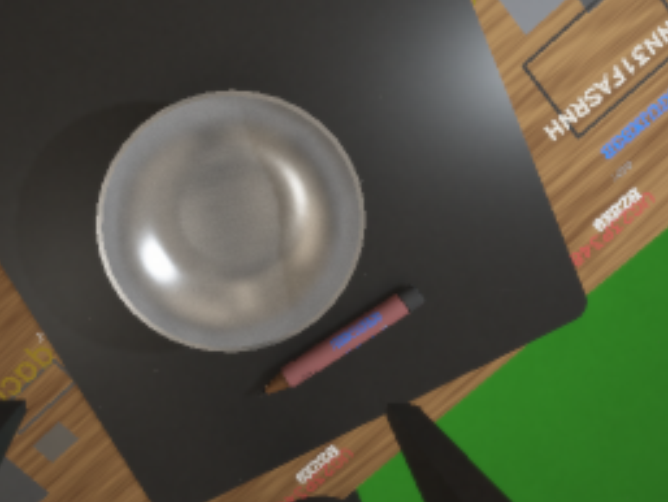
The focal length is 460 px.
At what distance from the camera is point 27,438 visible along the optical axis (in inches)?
11.99

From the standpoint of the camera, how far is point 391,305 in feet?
1.098

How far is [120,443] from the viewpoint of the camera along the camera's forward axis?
324 mm

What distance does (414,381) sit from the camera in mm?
372

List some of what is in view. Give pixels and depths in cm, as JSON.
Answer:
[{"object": "marker", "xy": [346, 339], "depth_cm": 33.1}, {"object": "bowl", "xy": [230, 222], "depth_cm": 29.3}]

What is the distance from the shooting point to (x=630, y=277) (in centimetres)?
129.8

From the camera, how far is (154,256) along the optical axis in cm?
27.8

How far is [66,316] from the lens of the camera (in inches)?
11.20

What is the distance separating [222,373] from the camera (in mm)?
329

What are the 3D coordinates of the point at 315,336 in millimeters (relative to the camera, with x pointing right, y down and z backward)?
(-20, 57, -340)
